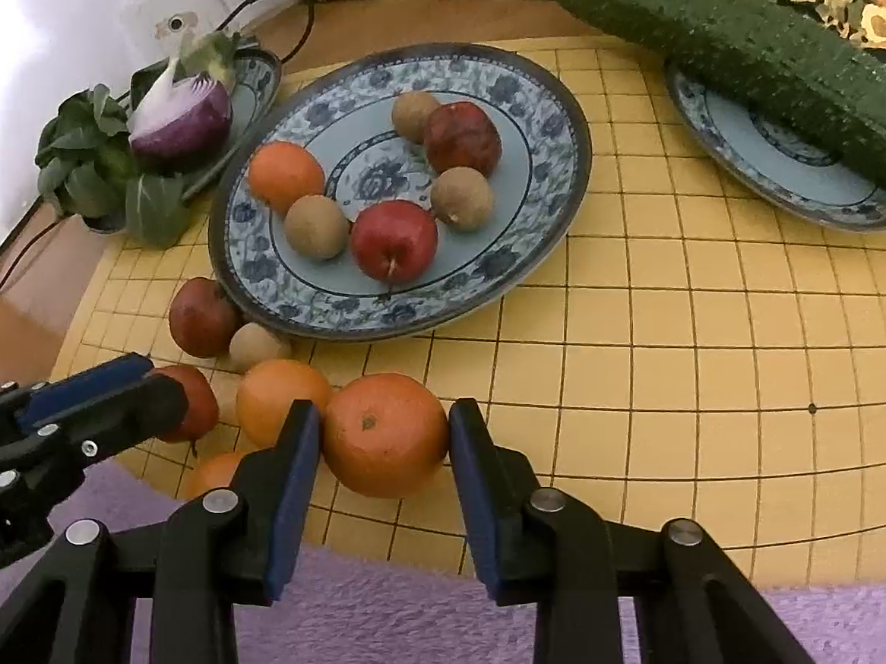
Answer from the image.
[request] How far apart, point to point, are the small plate at column 341, row 116 and the big orange at column 273, row 384? In mm, please. Answer in JSON.
[reply] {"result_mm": 160}
[request] Compare the big orange at column 273, row 384 with the small plate at column 341, row 116: which one is closer to the camera? Answer in JSON.
[reply] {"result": "big orange"}
[request] Can the hand, opened 60 mm, get around the small brown fruit at column 463, row 198? Answer in JSON.
[reply] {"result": true}
